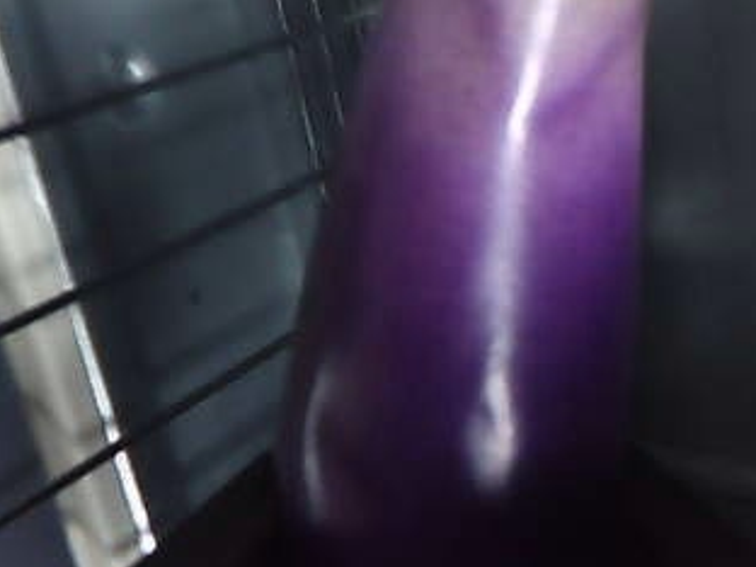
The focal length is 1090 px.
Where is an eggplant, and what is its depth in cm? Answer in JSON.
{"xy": [451, 439], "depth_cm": 9.1}
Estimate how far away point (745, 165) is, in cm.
28.9
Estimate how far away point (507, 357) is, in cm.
9.1
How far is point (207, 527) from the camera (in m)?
0.101
